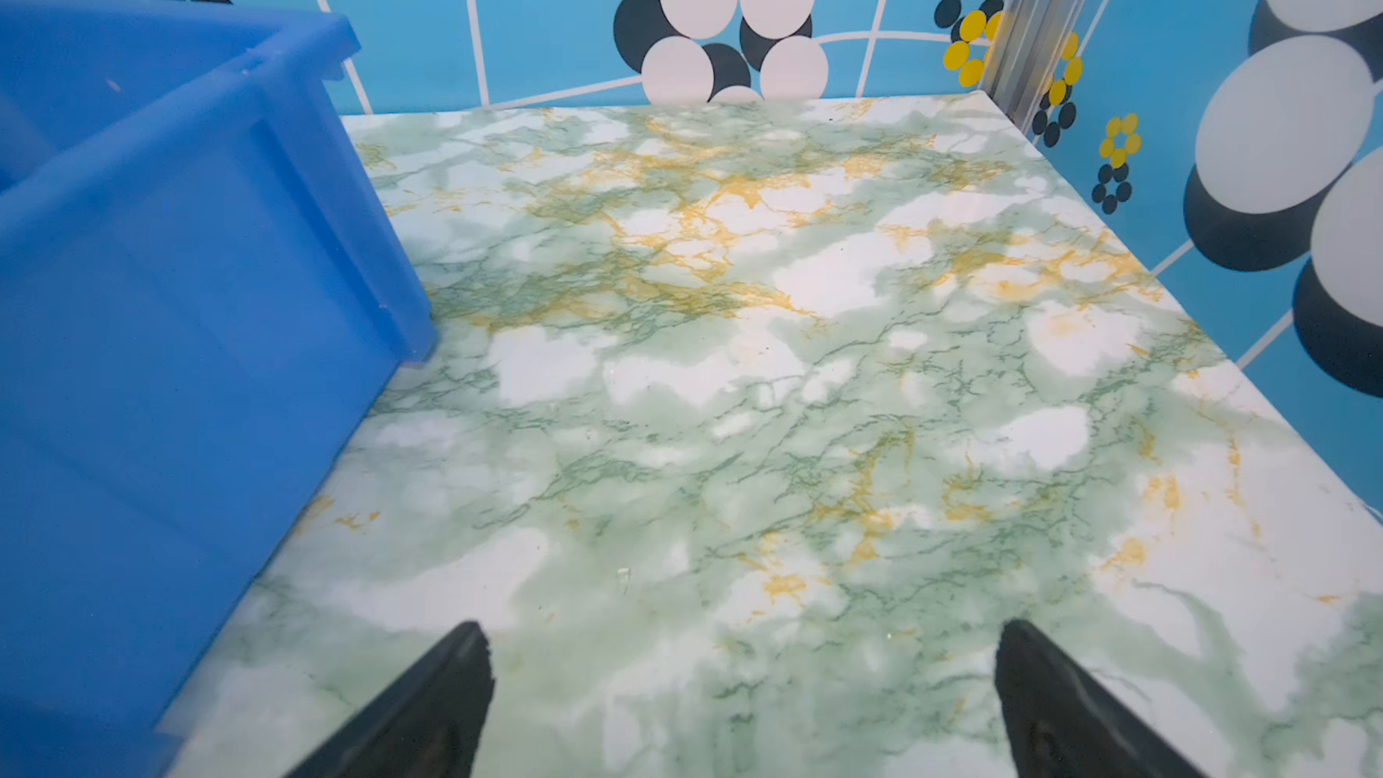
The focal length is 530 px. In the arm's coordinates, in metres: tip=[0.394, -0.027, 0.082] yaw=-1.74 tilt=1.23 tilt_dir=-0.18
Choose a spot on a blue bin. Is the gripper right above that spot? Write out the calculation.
Blue bin: pixel (192, 305)
Spot straight below the gripper: (717, 744)
Offset right in the picture ≈ -0.140 m
Offset up in the picture ≈ 0.072 m
Picture right, in the arm's axes = (cos(yaw), sin(yaw)) = (cos(-1.74), sin(-1.74)) = (-0.168, -0.986)
Picture up, in the arm's axes = (-sin(yaw), cos(yaw)) = (0.986, -0.168)
Move = offset right · picture right + offset up · picture up = -0.140 · (-0.168, -0.986) + 0.072 · (0.986, -0.168) = (0.095, 0.126) m
Goal = tip + move = (0.394, -0.027) + (0.095, 0.126) = (0.489, 0.099) m
Distance to move = √(0.095² + 0.126²) = 0.158 m
Lined up (within 0.02 m)? 0.158 ≥ 0.02, so no
